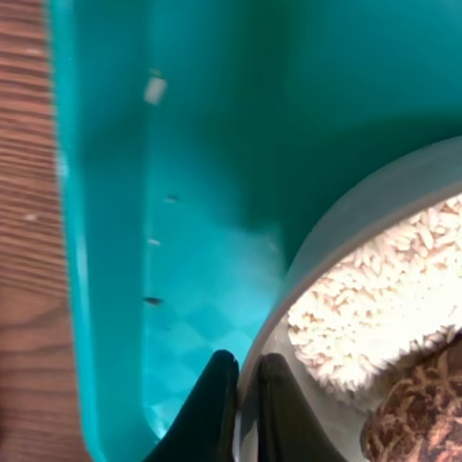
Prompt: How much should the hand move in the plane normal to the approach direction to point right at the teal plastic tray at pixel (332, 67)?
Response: 1.9 cm to the right / 5.9 cm up

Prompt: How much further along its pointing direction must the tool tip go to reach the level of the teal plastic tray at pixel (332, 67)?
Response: 2.9 cm

